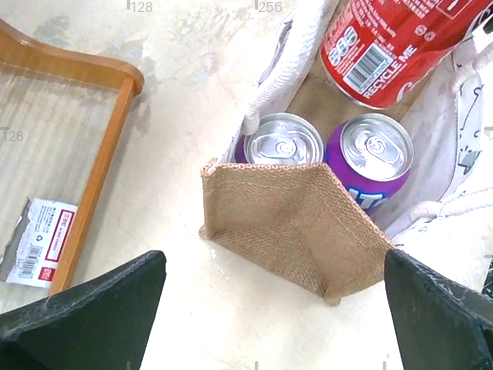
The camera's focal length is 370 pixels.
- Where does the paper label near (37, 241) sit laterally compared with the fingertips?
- 196 mm to the left
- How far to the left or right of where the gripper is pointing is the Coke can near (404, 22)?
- 65 mm to the right
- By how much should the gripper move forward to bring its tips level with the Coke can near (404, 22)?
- 112 mm
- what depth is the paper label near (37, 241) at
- 292 mm
